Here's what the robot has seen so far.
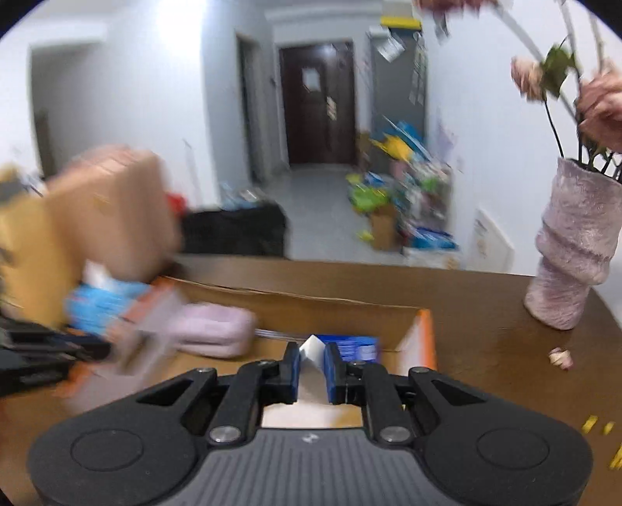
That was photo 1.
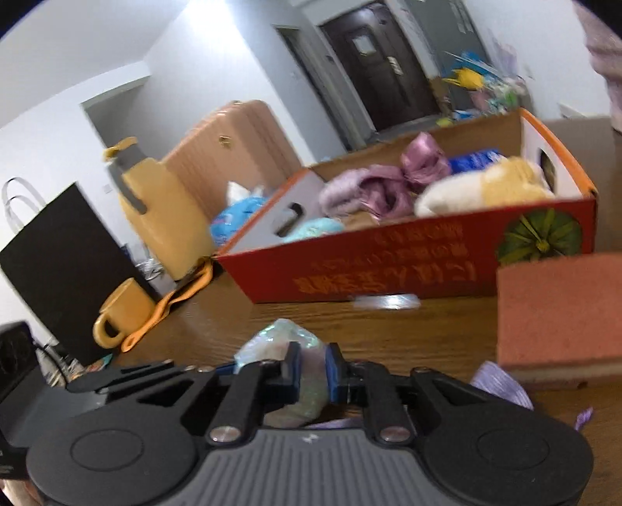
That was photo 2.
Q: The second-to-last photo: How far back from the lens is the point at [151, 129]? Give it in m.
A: Roughly 2.27 metres from the viewpoint.
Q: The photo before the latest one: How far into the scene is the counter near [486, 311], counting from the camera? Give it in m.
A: Depth: 0.37 metres.
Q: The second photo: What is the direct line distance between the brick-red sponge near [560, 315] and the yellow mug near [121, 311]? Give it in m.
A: Just about 0.58 metres.
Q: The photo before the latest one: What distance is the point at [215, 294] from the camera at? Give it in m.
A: Close to 0.36 metres.
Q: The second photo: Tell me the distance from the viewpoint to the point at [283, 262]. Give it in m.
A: Roughly 0.24 metres.
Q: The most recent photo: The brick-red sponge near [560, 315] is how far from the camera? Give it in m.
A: It's roughly 0.10 metres from the lens.
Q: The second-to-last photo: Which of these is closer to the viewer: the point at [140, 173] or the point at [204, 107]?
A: Looks like the point at [140, 173].
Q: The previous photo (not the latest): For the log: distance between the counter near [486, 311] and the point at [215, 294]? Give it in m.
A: Approximately 0.38 metres.
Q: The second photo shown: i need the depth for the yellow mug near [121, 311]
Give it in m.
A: It's roughly 0.44 metres from the lens.
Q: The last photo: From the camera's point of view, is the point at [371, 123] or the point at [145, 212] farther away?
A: The point at [371, 123] is farther.
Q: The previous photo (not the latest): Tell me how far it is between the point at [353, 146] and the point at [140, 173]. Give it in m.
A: My estimate is 4.24 metres.
